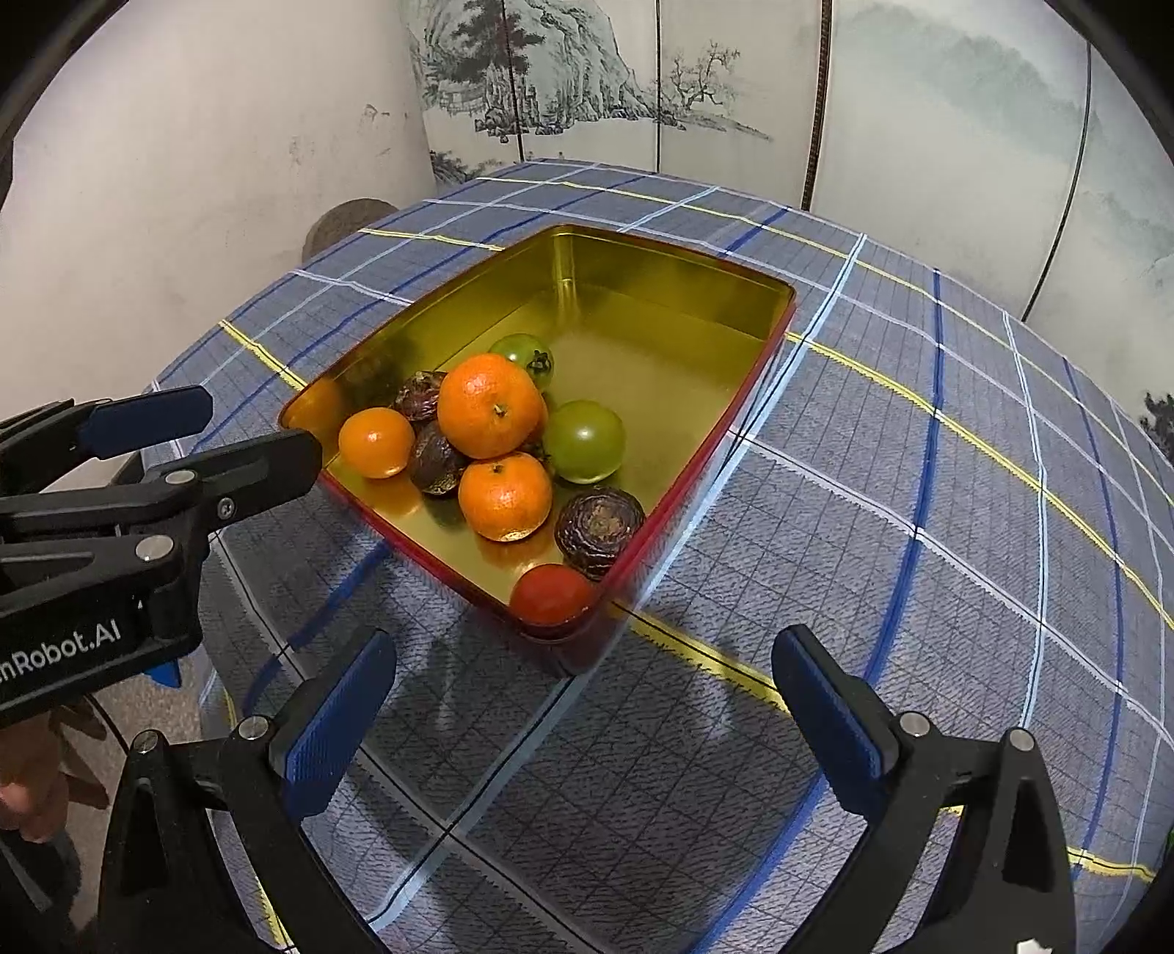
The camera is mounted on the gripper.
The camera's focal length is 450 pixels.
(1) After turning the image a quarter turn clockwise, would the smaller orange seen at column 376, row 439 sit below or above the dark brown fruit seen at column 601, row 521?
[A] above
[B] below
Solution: A
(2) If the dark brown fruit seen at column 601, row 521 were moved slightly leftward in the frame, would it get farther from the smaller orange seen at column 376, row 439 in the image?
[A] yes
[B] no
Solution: B
